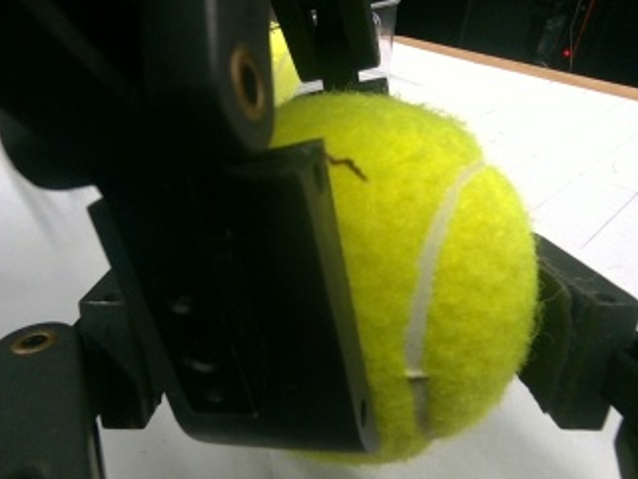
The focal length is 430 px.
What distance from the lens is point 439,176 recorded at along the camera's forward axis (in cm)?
5.0

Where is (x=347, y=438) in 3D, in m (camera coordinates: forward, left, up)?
(0.054, -0.004, -0.025)

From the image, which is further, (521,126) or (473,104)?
(473,104)

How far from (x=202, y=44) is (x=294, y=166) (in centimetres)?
1.4

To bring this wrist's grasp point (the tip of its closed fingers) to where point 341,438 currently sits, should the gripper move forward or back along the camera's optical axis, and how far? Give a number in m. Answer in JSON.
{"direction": "back", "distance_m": 0.058}

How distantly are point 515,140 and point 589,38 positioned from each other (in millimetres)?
1541

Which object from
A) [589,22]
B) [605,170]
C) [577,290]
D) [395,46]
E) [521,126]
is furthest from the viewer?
[589,22]

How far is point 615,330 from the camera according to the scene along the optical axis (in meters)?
0.07

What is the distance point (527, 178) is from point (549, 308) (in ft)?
0.69

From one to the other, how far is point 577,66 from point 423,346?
1.85 metres

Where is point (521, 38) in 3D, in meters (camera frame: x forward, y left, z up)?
(1.362, -0.627, 0.622)

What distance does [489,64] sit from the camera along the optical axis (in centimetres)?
44.8

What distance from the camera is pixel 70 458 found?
4.4 centimetres

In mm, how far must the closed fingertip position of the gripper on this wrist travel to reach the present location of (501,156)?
213

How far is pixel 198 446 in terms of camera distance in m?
0.13

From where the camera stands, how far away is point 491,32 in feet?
4.20

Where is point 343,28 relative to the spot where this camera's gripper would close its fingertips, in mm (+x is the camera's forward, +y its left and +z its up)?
(-9, -2, 59)

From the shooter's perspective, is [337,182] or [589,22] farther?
[589,22]

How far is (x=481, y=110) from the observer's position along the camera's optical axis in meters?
0.34

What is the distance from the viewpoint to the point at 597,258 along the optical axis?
0.20 m

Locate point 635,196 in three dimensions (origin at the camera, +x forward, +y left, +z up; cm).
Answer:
(24.5, -17.4, 2.4)

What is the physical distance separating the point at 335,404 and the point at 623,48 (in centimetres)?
176.3

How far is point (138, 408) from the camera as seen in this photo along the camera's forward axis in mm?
69

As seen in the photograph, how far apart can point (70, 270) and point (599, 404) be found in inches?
7.93

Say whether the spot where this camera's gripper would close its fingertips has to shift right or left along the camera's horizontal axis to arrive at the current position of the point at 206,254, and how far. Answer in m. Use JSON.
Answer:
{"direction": "left", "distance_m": 0.017}

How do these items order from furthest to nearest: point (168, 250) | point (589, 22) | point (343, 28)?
point (589, 22), point (343, 28), point (168, 250)

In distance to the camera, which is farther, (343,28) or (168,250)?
(343,28)
